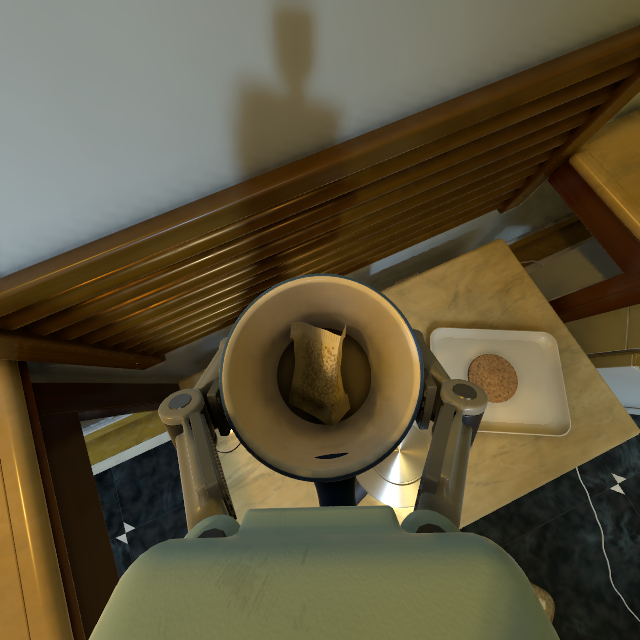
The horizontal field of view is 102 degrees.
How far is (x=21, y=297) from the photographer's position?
0.238 metres

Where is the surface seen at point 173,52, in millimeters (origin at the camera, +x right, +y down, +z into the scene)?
(-87, -158, 152)

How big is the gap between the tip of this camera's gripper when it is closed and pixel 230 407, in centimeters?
5.3

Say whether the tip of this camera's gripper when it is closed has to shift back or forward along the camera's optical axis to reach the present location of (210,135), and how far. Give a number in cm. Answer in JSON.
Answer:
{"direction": "forward", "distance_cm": 6.7}

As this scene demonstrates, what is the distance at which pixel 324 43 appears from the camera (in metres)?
0.179

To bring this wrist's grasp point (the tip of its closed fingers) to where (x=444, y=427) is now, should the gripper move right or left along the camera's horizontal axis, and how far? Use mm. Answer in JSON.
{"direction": "right", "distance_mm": 38}

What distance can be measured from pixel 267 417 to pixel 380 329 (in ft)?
0.234

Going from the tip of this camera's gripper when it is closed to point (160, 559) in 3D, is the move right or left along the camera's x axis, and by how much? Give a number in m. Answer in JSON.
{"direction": "left", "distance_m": 0.028}

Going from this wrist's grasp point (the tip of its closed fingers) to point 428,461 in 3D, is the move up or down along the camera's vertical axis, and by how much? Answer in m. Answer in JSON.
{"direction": "down", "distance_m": 0.019}

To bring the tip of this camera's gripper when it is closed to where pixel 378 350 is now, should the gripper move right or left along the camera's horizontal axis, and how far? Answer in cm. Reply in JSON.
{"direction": "right", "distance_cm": 3.3}

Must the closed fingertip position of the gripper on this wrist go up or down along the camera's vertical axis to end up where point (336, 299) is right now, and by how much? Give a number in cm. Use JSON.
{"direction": "up", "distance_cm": 3.0}

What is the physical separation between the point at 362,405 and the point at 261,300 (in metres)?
0.112

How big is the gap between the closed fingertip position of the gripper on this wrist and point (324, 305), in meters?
0.028

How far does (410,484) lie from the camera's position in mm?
251

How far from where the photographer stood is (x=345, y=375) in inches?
7.27

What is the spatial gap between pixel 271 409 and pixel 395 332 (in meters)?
0.081

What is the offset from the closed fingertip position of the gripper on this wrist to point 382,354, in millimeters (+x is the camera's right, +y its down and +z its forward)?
(34, -1, 9)

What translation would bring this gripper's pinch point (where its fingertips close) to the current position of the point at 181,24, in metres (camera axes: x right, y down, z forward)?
(-0.078, -0.185, 0.008)

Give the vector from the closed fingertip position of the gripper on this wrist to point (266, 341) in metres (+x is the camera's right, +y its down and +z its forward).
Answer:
(-0.030, -0.008, 0.007)

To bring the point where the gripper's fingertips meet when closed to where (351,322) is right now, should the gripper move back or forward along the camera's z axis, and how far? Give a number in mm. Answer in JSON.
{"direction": "forward", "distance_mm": 22}
